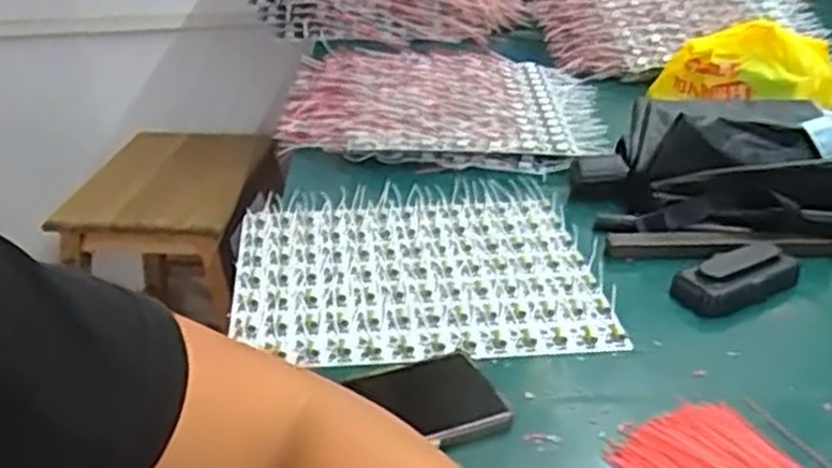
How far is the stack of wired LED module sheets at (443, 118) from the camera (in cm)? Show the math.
Edges: (284, 106), (607, 126)
True span ≈ 39.3 cm
Apparent span = √((607 − 284)² + (126 − 106)²) = 324 px
Focal length ≈ 840 px
Depth = focal length × true span / apparent span = 840 × 39.3 / 324 = 101.9 cm
